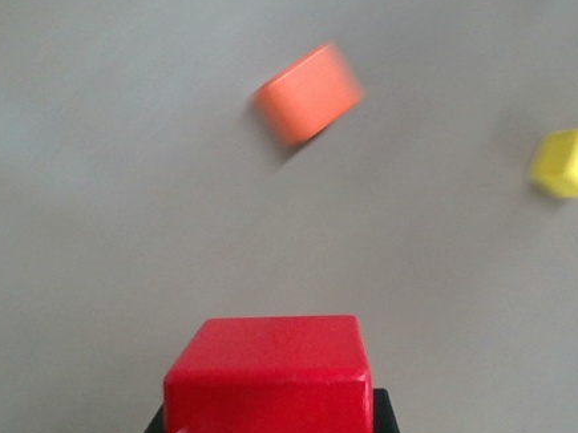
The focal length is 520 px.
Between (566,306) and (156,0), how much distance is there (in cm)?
48.5

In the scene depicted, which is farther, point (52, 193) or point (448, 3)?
point (448, 3)

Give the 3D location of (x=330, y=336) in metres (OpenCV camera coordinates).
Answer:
(0.012, 0.035, 0.147)

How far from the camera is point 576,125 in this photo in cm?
52.1

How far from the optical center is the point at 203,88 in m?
0.393

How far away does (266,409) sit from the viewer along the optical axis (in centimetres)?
12.3

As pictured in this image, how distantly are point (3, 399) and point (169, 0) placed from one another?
0.994ft

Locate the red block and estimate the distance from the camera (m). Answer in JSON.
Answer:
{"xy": [267, 421], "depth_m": 0.123}

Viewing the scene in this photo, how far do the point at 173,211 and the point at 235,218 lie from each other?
0.157 ft

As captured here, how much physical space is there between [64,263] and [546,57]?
0.479 meters

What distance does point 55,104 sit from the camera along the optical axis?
35.9cm

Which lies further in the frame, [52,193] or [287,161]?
[287,161]

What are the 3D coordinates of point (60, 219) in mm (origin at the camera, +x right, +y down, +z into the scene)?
(-158, 2, 362)

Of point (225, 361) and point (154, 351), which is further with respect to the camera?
point (154, 351)

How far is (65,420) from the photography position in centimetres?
36.7

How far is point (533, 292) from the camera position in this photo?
50.9 cm

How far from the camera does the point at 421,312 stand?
1.524ft

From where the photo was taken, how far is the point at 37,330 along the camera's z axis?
35.9 cm
